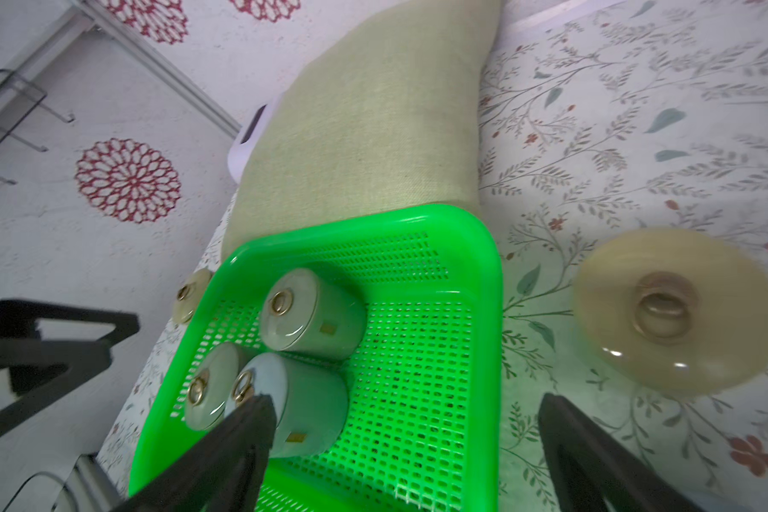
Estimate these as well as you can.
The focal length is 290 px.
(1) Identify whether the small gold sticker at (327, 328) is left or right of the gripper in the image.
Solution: left
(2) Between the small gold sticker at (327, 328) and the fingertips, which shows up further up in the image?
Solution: the small gold sticker at (327, 328)
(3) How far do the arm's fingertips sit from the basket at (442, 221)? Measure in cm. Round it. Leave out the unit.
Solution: 16
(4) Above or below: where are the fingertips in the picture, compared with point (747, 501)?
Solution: above
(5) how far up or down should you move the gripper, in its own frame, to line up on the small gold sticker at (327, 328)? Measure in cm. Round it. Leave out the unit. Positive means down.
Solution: 11
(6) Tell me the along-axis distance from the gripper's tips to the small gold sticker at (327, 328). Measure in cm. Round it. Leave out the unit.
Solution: 16
